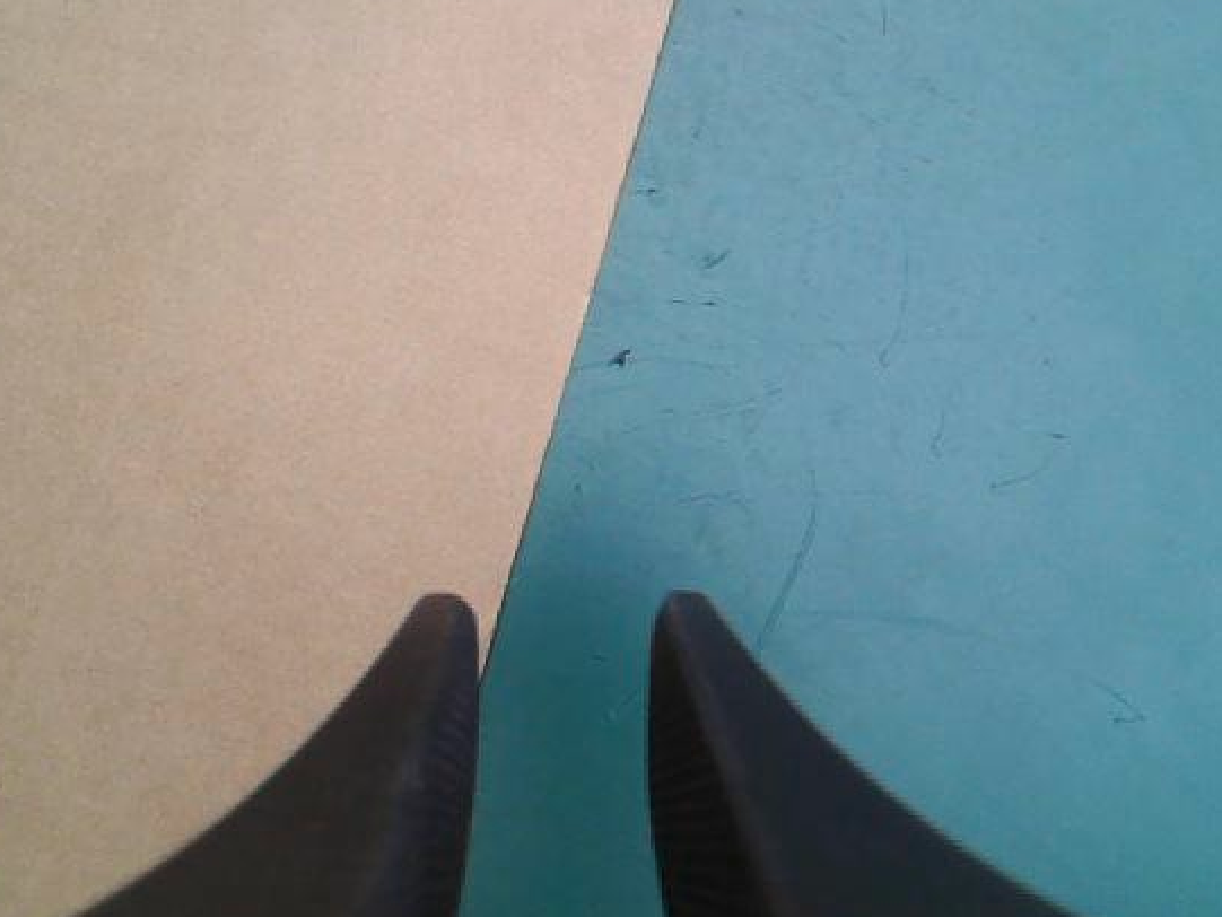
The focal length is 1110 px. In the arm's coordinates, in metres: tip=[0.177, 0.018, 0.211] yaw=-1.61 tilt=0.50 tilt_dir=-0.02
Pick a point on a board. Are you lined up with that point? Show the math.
Board: at (163, 299)
Going straight down, the gripper lands at: (553, 601)
Offset right in the picture ~ -0.095 m
Offset up in the picture ~ 0.070 m
Picture right, in the arm's axes = (cos(yaw), sin(yaw)) = (cos(-1.61), sin(-1.61)) = (-0.039, -0.999)
Picture up, in the arm's axes = (-sin(yaw), cos(yaw)) = (0.999, -0.039)
Move = offset right * picture right + offset up * picture up = -0.095 * (-0.039, -0.999) + 0.070 * (0.999, -0.039) = (0.074, 0.092) m
Goal = tip + move = (0.177, 0.018) + (0.074, 0.092) = (0.251, 0.110) m
Distance to move = sqrt(0.074**2 + 0.092**2) = 0.118 m
Lined up (within 0.02 m)? 0.118 >= 0.02, so no
